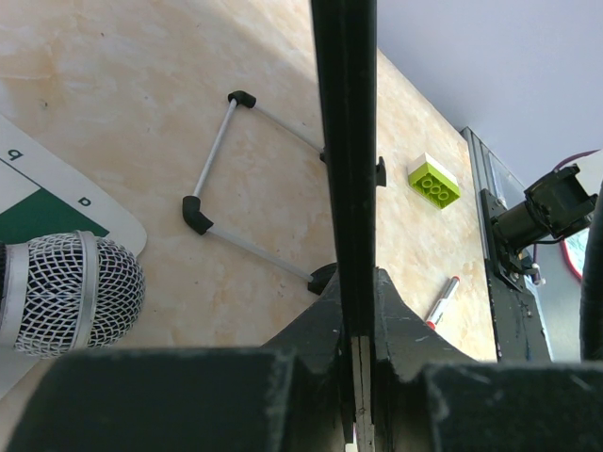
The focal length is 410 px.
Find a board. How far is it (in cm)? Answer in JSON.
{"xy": [26, 198], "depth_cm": 19.2}
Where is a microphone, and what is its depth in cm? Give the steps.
Position in the image: (48, 291)
Endpoints: (50, 234), (50, 357)
Size in pixels = 357 - 234 = 123 px
True size ≈ 4.5 cm
Distance from the camera = focal length · true size / size in pixels = 410 · 4.5 / 123 = 15.0 cm
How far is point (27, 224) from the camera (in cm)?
18.6
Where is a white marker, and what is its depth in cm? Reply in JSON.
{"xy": [436, 313], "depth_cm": 38.5}
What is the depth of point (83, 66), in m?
0.256
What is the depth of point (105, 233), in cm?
21.0
